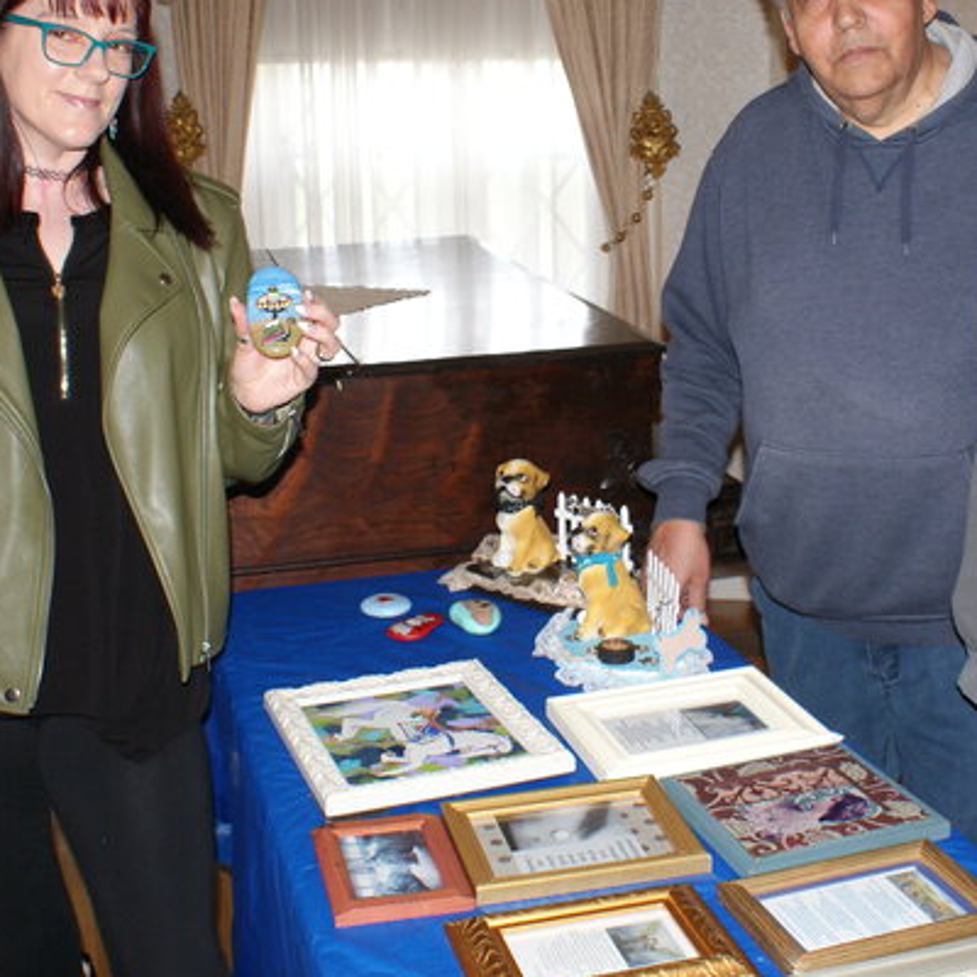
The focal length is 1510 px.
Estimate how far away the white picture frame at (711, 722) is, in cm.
189.3
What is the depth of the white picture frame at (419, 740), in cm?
187.1
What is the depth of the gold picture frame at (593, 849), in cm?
161.6
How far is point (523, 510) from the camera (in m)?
2.406
